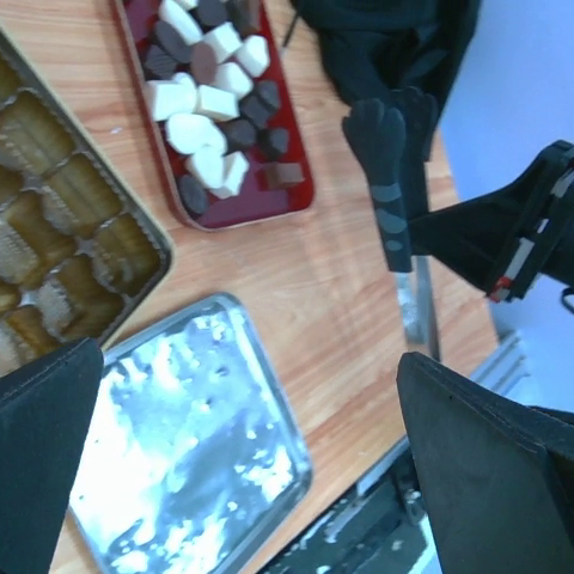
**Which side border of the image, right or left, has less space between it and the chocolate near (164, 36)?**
left

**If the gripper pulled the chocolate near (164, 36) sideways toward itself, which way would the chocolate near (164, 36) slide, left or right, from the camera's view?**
right

